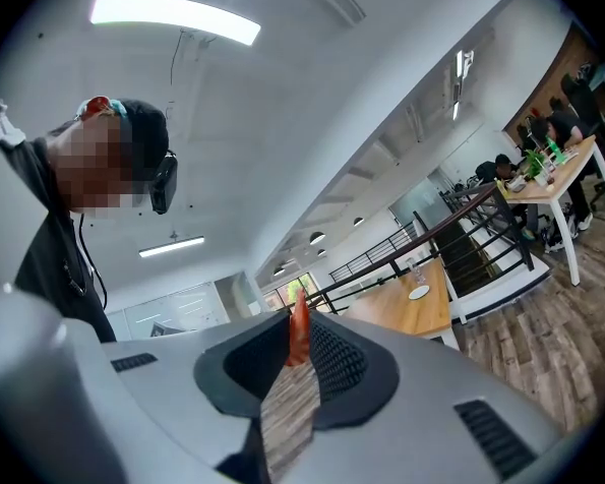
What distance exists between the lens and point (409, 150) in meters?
5.128

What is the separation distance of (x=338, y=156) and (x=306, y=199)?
2.491 ft

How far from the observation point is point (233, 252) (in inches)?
155.74

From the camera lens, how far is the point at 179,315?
8.621ft

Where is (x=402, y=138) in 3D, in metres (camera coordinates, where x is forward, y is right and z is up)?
(4.239, 3.540, 3.621)

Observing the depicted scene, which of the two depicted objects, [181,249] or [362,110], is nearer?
[362,110]

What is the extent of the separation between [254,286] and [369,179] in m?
6.140

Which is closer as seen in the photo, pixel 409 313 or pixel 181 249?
pixel 409 313

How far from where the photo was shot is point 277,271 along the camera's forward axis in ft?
21.293

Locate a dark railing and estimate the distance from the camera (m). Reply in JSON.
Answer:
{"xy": [403, 252], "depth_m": 1.457}

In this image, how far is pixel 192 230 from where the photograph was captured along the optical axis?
3.268 metres

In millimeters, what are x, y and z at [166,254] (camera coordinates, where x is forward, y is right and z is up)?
(2884, -3187, -318)

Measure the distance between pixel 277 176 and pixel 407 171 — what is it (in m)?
6.070

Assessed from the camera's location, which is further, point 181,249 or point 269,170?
point 181,249

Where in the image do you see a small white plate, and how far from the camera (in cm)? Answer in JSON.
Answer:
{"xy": [420, 292], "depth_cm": 85.8}

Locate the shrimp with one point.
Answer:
[298, 330]

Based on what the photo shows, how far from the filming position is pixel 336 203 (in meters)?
6.294

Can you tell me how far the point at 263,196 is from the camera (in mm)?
3036

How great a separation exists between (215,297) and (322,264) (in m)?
7.144

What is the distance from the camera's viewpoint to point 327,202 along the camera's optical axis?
5.852m
